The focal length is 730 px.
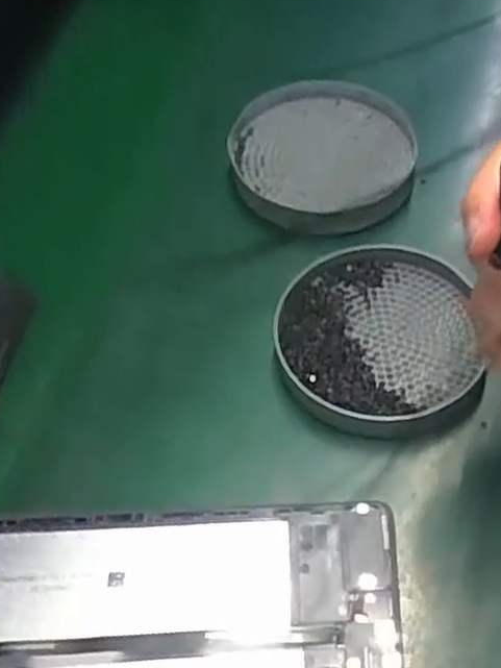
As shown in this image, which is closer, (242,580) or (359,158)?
(242,580)

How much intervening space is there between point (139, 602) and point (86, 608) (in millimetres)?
22

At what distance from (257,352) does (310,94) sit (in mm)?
193

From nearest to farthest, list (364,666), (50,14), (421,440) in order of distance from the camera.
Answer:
(364,666)
(421,440)
(50,14)

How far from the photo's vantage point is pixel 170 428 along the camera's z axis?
419 mm

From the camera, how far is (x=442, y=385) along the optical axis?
0.386m

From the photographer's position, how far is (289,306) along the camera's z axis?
1.385 ft

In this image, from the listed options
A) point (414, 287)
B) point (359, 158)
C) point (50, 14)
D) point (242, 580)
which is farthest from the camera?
point (50, 14)

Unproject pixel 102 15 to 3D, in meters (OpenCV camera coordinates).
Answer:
(-0.127, -0.281, 0.814)

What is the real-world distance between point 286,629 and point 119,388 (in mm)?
193

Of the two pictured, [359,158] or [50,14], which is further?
[50,14]

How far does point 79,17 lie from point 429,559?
2.177ft

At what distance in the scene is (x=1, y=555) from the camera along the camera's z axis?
0.337m

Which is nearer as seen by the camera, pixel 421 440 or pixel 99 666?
pixel 99 666

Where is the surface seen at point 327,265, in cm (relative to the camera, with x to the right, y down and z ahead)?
(4.5, -3.6, 43.5)

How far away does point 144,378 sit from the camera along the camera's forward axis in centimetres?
44.3

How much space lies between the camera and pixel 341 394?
38.0cm

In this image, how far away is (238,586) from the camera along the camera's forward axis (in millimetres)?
310

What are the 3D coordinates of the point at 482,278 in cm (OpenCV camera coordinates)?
(8.5, -2.0, 26.9)

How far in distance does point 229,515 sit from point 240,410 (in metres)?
0.089

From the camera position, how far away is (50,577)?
0.327 metres

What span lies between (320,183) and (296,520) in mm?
242

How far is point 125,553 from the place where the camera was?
0.329 metres
